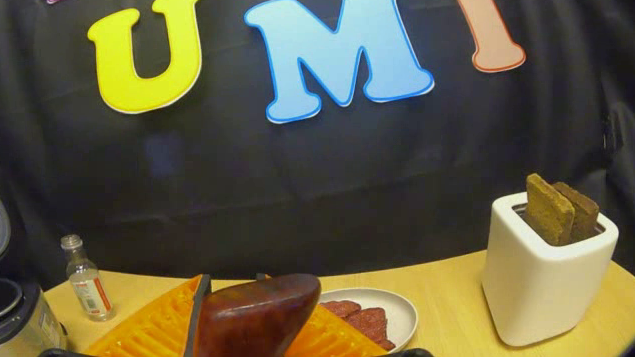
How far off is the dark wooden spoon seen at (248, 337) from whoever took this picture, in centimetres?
About 6.4 cm.
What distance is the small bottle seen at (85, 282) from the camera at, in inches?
About 16.5 in.
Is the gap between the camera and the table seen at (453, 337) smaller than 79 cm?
Yes.
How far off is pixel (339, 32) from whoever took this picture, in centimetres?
About 58.6 cm.
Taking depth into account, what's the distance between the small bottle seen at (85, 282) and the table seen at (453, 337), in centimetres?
About 58.4 cm.
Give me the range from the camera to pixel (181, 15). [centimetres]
About 56.2 cm.
